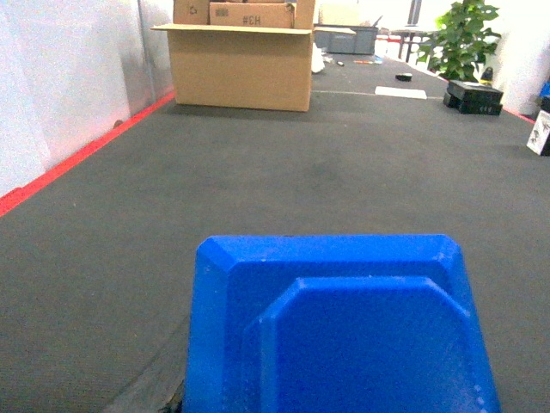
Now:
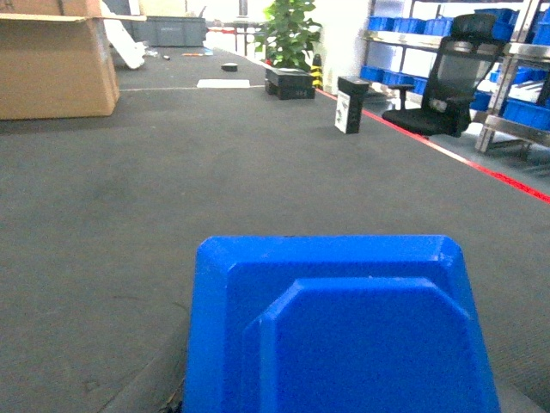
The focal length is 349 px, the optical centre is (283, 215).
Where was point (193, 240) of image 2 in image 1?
[402, 223]
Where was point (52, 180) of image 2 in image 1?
[278, 157]
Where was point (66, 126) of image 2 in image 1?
[276, 117]
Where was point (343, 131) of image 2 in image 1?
[537, 152]
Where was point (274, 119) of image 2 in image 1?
[458, 131]
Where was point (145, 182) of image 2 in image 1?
[350, 170]
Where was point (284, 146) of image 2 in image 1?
[472, 158]
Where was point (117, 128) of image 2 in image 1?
[315, 123]
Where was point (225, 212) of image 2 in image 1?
[425, 206]
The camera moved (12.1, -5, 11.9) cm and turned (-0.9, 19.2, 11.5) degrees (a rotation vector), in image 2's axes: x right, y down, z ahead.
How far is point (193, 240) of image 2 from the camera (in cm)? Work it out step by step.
Same point in image 1: (402, 223)
Lens distortion: small
With the camera's turn undone = (402, 223) rotated by (0.9, -19.2, -11.5) degrees = (280, 206)
Disparity in x = 280 - 193 = 87 px
Pixels from centre = 280 - 283 = -3 px
Depth = (focal length * move right - pixels from centre * move ahead) / disparity = (349 * 12.1 - (-3) * 11.9) / 87 = (4222.9 - (-35.7)) / 87 = 4258.6 / 87 = 48.9 cm
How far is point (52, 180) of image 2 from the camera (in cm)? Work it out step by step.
Same point in image 1: (278, 157)
Lens distortion: small
With the camera's turn undone = (278, 157) rotated by (0.9, -19.2, -11.5) degrees = (143, 162)
Disparity in x = 143 - 52 = 91 px
Pixels from centre = 143 - 283 = -140 px
Depth = (focal length * move right - pixels from centre * move ahead) / disparity = (349 * 12.1 - (-140) * 11.9) / 91 = (4222.9 - (-1666)) / 91 = 5888.9 / 91 = 64.7 cm
